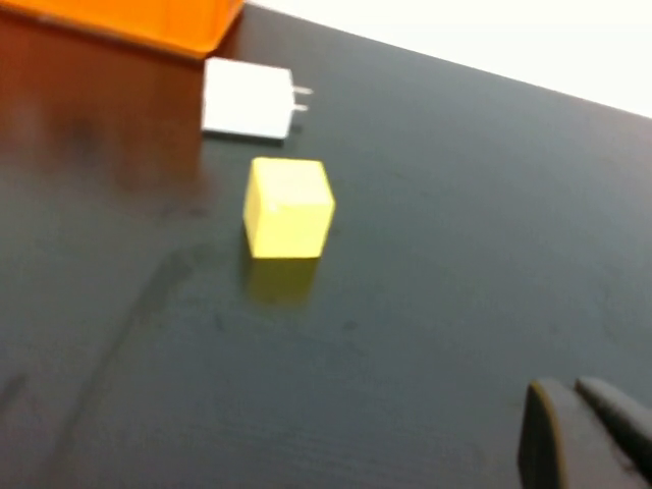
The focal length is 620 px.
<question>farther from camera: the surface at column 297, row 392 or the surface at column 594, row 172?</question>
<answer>The surface at column 594, row 172.</answer>
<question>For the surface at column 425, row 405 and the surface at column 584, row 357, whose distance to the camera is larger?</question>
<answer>The surface at column 584, row 357.</answer>
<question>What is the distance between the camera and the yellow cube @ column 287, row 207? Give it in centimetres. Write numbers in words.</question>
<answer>Twenty-nine centimetres.</answer>
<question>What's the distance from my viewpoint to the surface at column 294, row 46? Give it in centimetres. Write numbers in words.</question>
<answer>Forty-nine centimetres.</answer>
